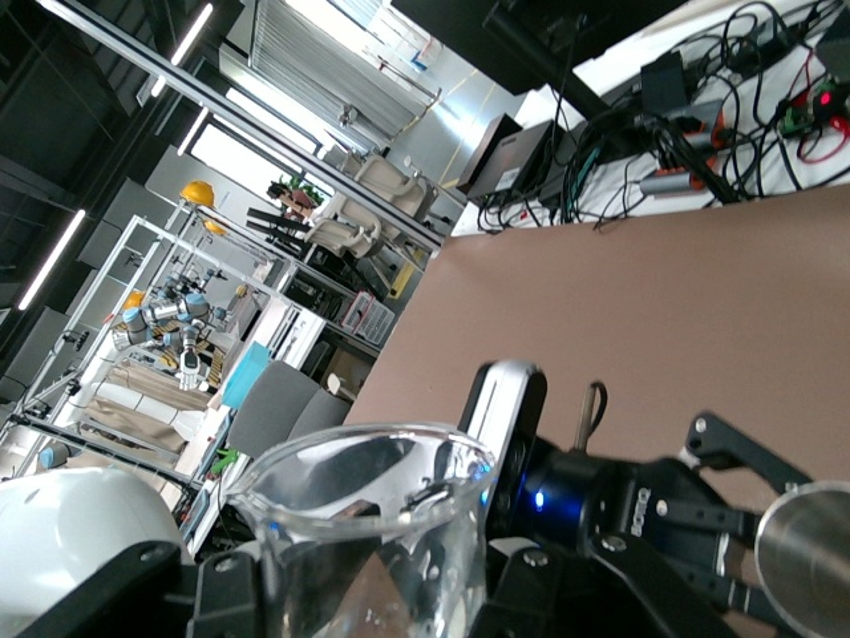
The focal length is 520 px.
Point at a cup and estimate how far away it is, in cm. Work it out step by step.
Location: (396, 568)
Edges: (255, 531), (482, 531)
Span in pixels = 482 − 255 = 227 px
Actual span ≈ 5.2 cm
Depth = focal length × actual span / span in pixels = 520 × 5.2 / 227 = 11.9 cm
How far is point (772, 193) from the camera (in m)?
0.59
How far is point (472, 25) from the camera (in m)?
0.90
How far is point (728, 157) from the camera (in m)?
0.62
